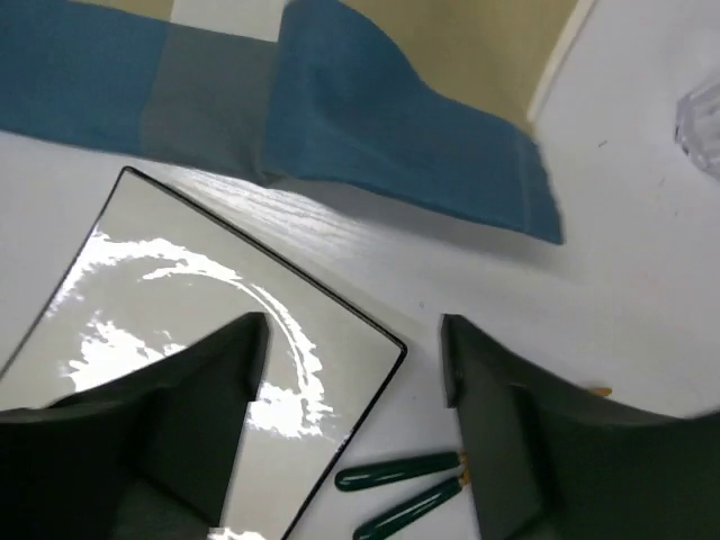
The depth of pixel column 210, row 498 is 104 millimeters.
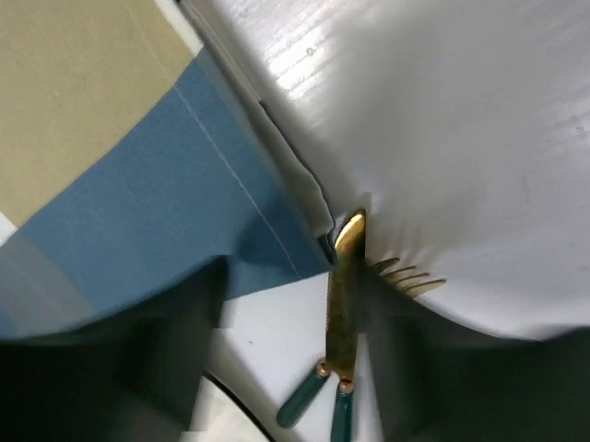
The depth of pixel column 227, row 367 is 241 millimeters.
